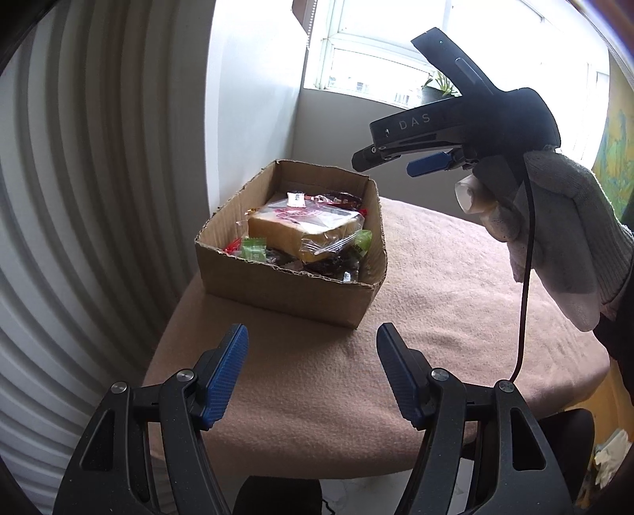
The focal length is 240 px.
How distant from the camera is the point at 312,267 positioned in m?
0.24

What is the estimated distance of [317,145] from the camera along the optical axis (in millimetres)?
791

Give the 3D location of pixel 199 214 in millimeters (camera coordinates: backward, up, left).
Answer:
(-258, 56, 132)

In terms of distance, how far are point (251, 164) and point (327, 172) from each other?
5.28 inches

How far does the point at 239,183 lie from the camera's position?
1.174 feet

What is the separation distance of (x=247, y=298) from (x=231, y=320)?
26mm

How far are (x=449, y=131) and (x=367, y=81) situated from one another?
1.52 metres

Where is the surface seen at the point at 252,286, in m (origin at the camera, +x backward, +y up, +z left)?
(-0.203, -0.020, 0.051)

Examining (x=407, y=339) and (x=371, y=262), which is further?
(x=371, y=262)

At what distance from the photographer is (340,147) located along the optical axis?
0.79 m

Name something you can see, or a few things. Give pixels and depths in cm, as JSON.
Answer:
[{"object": "worktop", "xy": [436, 285], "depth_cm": 28.7}]

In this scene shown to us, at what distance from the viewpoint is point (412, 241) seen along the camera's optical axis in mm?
358

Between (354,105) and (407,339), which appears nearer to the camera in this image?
(407,339)

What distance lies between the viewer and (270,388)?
0.552ft

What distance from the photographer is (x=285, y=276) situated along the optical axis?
18.4cm

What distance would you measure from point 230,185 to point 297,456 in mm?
327

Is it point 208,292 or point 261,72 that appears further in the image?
point 261,72

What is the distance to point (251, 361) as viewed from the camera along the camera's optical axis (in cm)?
18.4
